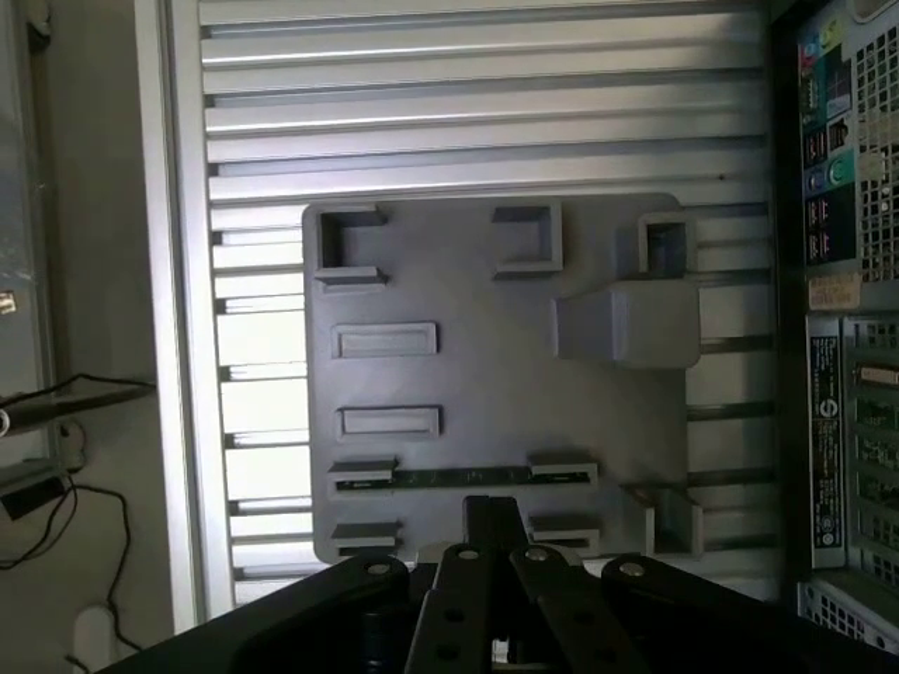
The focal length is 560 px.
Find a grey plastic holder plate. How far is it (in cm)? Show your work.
Location: (444, 399)
Edges: (309, 383), (683, 372)
Apparent size = √((683 − 309)² + (383 − 372)²) = 374 px
Actual size ≈ 21.5 cm
Depth = focal length × actual size / apparent size = 560 × 21.5 / 374 = 32.2 cm
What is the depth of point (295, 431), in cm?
32.6
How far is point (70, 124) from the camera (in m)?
1.140
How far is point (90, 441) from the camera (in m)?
1.184
